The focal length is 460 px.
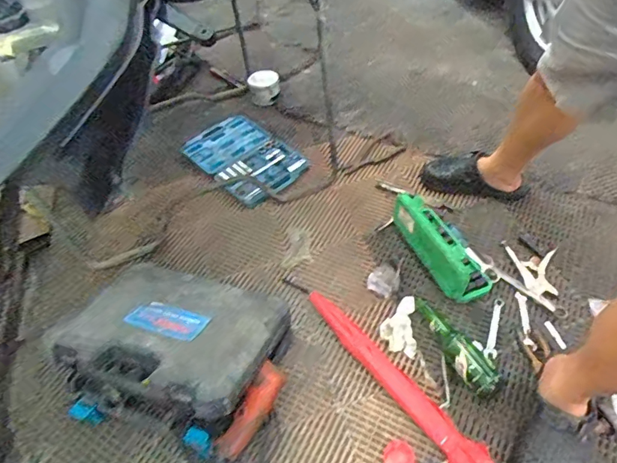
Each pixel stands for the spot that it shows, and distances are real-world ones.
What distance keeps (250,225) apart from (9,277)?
750 mm

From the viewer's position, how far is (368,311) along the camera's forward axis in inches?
41.91

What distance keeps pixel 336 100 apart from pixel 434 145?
0.405 m

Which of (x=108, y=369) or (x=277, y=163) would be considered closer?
(x=108, y=369)

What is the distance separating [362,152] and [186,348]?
0.834 metres

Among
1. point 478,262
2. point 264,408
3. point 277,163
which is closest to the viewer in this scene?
point 264,408

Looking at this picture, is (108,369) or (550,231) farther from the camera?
(550,231)

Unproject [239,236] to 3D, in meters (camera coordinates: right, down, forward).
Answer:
(-0.182, 0.012, 1.228)

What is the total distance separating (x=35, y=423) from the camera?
1162 millimetres

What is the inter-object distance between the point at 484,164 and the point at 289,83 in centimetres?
83.1

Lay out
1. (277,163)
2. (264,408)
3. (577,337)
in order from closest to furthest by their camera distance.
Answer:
(264,408) → (577,337) → (277,163)

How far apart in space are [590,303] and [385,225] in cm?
51.7

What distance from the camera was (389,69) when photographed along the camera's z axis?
179.9 cm

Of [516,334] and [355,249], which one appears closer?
[516,334]

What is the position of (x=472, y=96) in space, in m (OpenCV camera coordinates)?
(0.575, -0.469, 1.551)

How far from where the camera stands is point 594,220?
1159mm

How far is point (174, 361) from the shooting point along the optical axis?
2.704 feet

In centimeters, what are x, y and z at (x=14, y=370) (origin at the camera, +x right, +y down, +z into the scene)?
(-77.2, 36.5, 124.7)

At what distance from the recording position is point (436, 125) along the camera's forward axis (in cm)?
145.7

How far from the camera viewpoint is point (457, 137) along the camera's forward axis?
1413 mm

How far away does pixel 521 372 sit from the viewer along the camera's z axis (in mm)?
932

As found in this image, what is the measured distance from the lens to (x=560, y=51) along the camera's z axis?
737mm

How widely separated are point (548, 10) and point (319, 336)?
1327 millimetres
